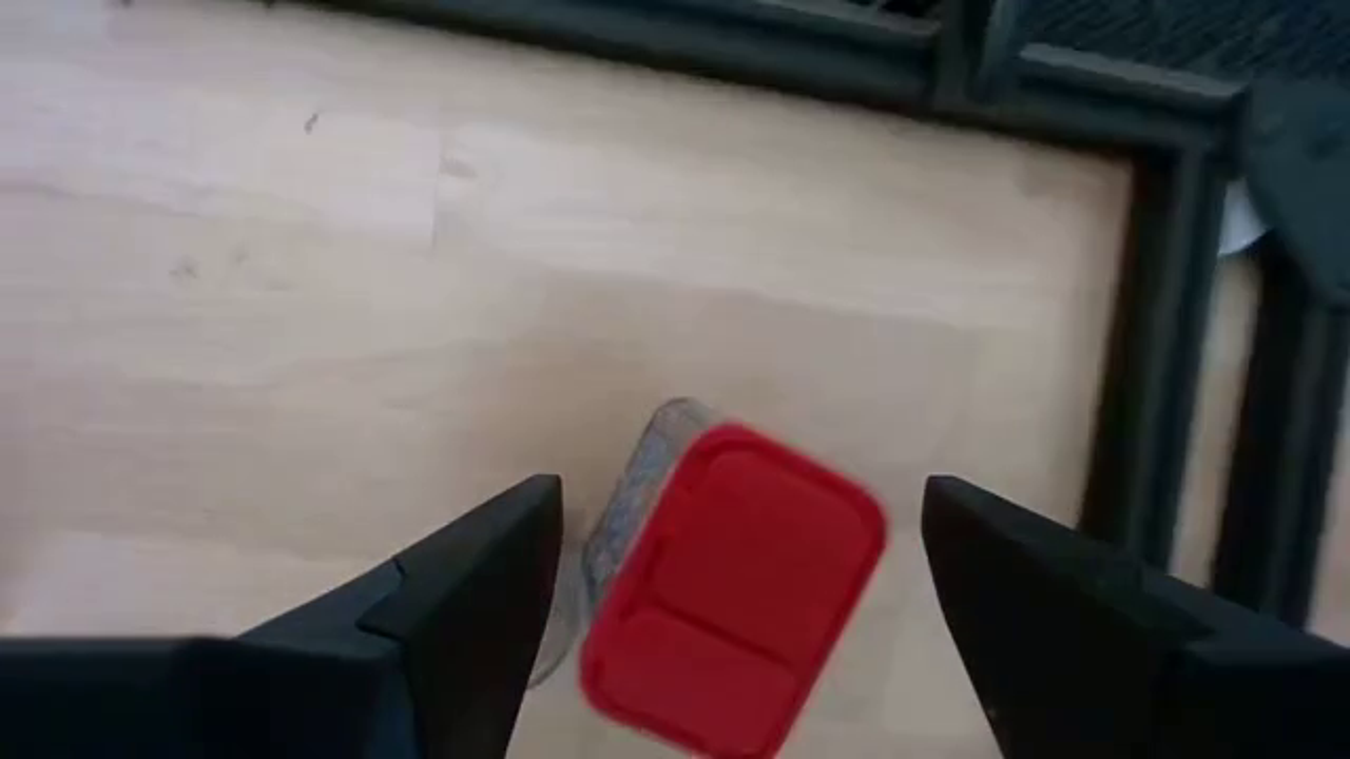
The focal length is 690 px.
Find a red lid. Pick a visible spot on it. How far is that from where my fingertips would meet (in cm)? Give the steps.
Where the fingertips would meet: pixel (747, 501), depth ~ 10.9 cm
Red lid: pixel (751, 559), depth ~ 13.8 cm
Forward = object depth - fingertip depth = 13.8 - 10.9 = 2.9 cm
Right of the fingertips ~ 0.4 cm
Down from the fingertips ~ 1.7 cm
Distance = sqrt(forward**2 + right**2 + down**2) = sqrt(2.9**2 + 0.4**2 + 1.7**2) = 3.4 cm
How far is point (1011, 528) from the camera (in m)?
0.08
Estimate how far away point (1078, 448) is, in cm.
23.3
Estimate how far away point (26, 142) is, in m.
0.19
